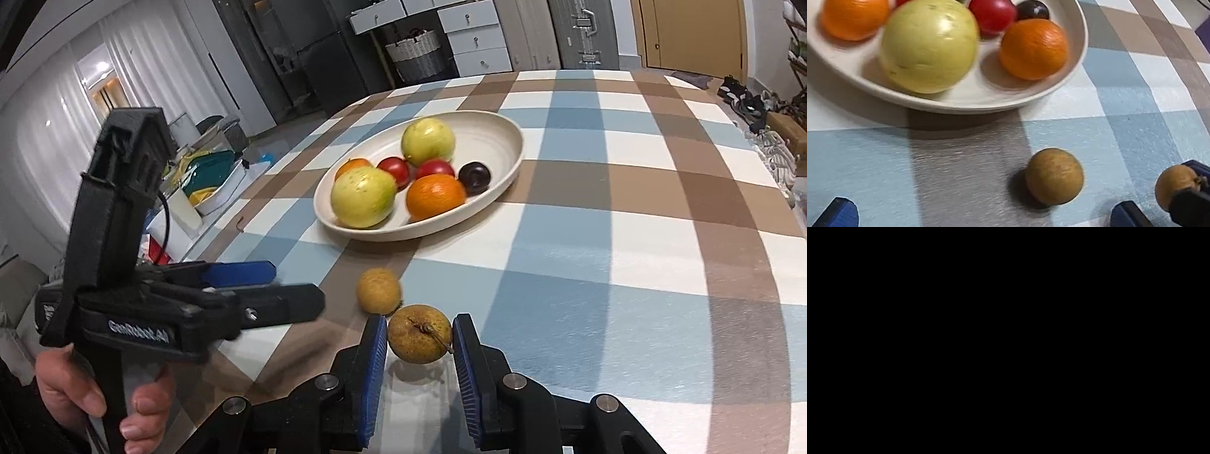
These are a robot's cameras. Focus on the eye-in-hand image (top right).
The estimated width of the small brown fruit located at x=1053, y=176 is 2.8 centimeters.
The camera is separated from the stem located at x=1203, y=181 by 12.5 centimeters.
Along the camera's viewing axis, the small brown fruit located at x=1053, y=176 is 13.3 centimeters out.
